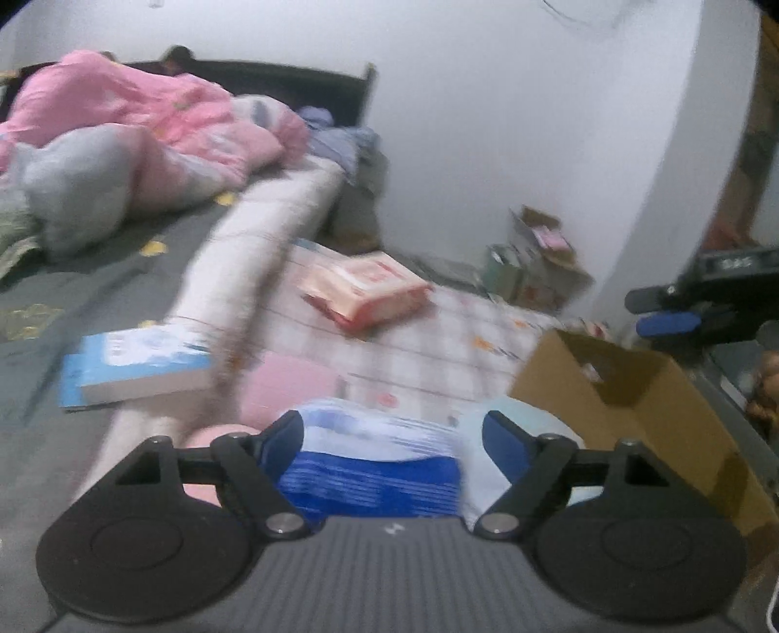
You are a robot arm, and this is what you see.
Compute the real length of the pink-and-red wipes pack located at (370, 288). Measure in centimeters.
It comes to about 18.6cm.
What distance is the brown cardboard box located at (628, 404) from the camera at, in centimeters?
Roughly 51.5cm.
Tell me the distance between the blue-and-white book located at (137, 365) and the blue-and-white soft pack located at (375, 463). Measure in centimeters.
My estimate is 18.9cm.
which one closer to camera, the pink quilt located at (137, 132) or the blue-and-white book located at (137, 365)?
I'd say the blue-and-white book.
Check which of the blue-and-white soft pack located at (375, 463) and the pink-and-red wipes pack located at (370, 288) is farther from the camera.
That's the pink-and-red wipes pack.
